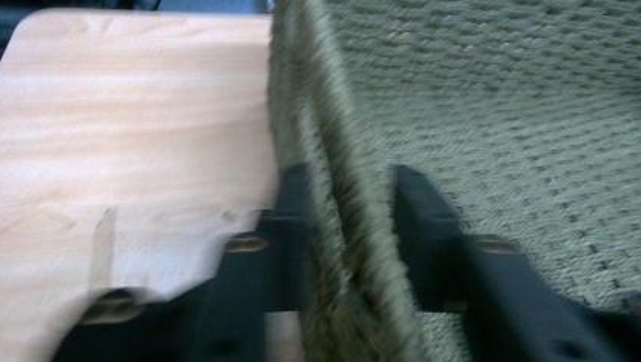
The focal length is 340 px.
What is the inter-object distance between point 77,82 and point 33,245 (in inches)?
4.82

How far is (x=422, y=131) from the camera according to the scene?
0.244 metres

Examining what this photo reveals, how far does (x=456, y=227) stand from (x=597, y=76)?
0.306 m

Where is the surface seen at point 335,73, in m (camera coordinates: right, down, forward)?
(0.004, -0.032, 0.099)

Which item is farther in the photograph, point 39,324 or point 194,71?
point 194,71

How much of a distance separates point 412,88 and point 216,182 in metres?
0.168

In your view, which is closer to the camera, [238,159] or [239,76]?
[238,159]

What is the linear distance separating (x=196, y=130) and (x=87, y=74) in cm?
9.4

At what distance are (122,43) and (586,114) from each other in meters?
0.381

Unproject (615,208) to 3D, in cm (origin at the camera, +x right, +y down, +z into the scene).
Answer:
(20.5, 1.9, 23.1)

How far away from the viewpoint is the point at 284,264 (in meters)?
0.078

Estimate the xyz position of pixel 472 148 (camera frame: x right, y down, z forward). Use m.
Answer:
(0.108, -0.023, 0.237)

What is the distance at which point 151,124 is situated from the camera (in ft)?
0.719

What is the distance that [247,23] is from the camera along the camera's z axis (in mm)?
298

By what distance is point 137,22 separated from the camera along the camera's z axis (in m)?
0.277

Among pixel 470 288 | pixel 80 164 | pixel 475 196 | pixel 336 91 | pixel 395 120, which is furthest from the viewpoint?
pixel 395 120

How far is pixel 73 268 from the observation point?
0.162 metres

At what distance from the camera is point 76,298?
0.507 ft

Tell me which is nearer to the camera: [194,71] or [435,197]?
[435,197]

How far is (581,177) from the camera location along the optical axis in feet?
0.792

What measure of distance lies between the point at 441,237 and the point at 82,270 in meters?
0.171

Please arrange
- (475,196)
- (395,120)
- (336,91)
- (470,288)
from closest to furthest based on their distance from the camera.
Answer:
(470,288) < (336,91) < (475,196) < (395,120)

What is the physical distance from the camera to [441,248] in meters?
0.077
